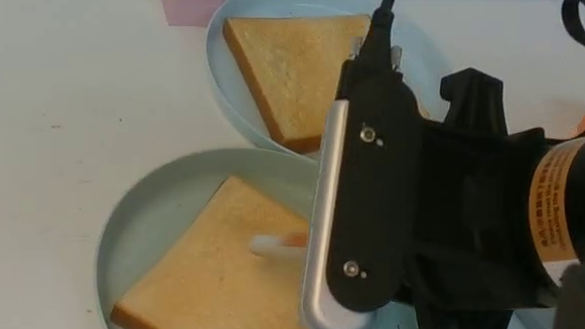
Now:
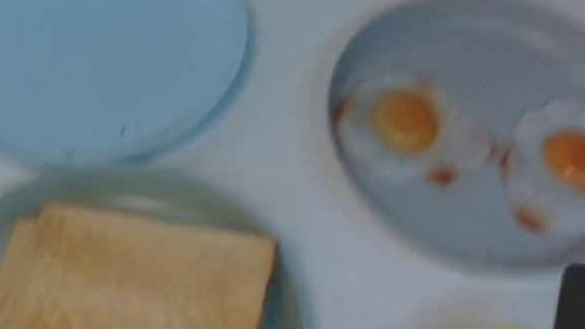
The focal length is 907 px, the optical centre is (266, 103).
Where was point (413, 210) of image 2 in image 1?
hidden
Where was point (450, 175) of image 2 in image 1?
hidden
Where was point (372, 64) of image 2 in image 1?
hidden
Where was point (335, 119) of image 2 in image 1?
hidden
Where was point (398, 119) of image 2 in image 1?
hidden
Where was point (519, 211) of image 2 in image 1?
out of view
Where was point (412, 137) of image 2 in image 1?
hidden
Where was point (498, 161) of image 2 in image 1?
out of view
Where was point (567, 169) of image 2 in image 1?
out of view
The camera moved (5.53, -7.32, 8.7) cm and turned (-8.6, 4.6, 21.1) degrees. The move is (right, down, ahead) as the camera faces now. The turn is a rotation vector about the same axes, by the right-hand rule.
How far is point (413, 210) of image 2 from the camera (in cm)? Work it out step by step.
Match in image 1: hidden, so can't triangulate
Depth ≈ 47.2 cm
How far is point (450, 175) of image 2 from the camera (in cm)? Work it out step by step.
Match in image 1: hidden, so can't triangulate
Depth ≈ 48.6 cm
